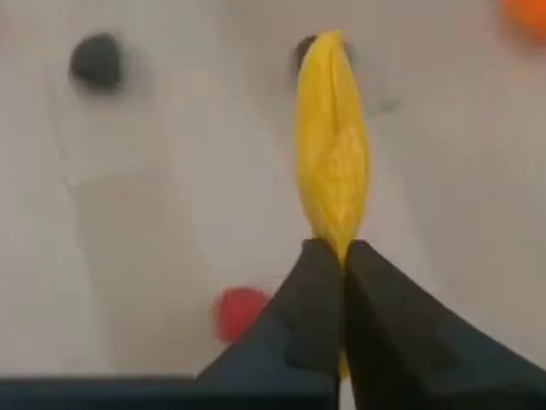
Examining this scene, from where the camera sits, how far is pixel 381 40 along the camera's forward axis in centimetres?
26.9

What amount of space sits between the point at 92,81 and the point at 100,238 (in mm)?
73

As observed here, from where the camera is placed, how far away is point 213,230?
23.8cm

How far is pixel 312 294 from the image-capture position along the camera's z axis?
77mm

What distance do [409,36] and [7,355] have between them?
236 millimetres

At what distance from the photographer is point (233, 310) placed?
22.1cm

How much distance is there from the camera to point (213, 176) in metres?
0.24

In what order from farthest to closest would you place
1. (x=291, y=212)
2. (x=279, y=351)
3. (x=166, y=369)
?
(x=291, y=212)
(x=166, y=369)
(x=279, y=351)

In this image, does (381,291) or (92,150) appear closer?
(381,291)

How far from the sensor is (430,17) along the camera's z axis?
0.27 metres

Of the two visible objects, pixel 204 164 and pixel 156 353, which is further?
pixel 204 164

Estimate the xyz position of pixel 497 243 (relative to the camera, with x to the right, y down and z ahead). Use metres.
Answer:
(0.105, 0.018, 0.243)

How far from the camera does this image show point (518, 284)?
0.24m

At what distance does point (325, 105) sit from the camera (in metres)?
0.11

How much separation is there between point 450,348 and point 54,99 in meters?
0.23

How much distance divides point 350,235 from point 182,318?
0.14 meters

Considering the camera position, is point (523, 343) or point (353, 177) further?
point (523, 343)

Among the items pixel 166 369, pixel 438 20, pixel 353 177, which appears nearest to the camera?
pixel 353 177

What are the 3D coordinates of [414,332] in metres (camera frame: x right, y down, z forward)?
(0.018, 0.016, 0.068)

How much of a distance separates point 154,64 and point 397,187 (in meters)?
0.13

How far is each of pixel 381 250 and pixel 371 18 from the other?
0.400ft

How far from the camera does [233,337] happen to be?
0.726 ft

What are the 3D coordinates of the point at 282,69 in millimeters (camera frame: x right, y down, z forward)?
(5, -68, 262)
